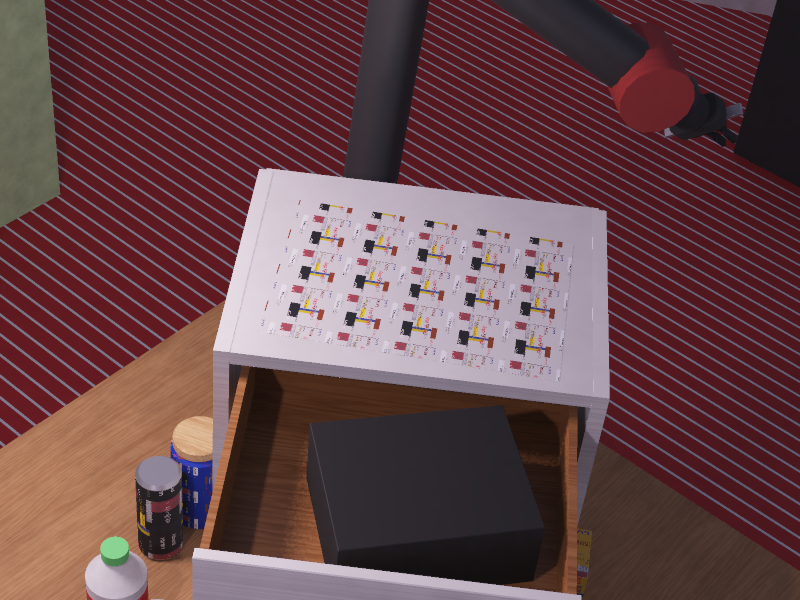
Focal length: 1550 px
The vector from the can at <159, 507> to the bottle at <116, 573> has a length of 12 centimeters.
In this image, the depth of the surface at <558, 372> is roughly 151 centimeters.
Between the surface at <185, 581> and the box at <425, 496>, the distance is 52 centimeters.
The distance between the lens and the box at <425, 496> is 141 centimeters.
